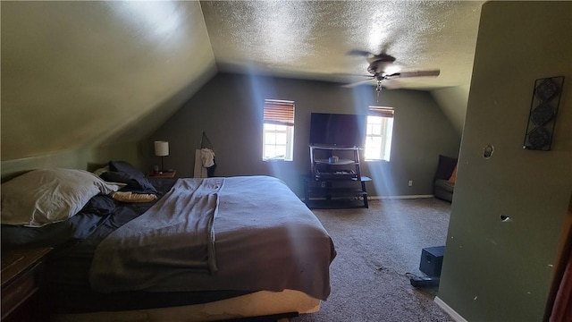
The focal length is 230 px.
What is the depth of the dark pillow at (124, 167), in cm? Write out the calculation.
Edge pixels: (107, 164), (143, 172)
Actual size ≈ 39.1 cm
Apparent size = √((143 - 107)² + (172 - 164)²) = 37 px
Distance from the camera = focal length × actual size / apparent size = 230 × 39.1 / 37 = 243.1 cm
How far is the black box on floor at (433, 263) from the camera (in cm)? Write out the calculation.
Edge pixels: (432, 246), (432, 277)
Actual size ≈ 28.7 cm
Apparent size = 277 - 246 = 31 px
Distance from the camera = focal length × actual size / apparent size = 230 × 28.7 / 31 = 212.9 cm
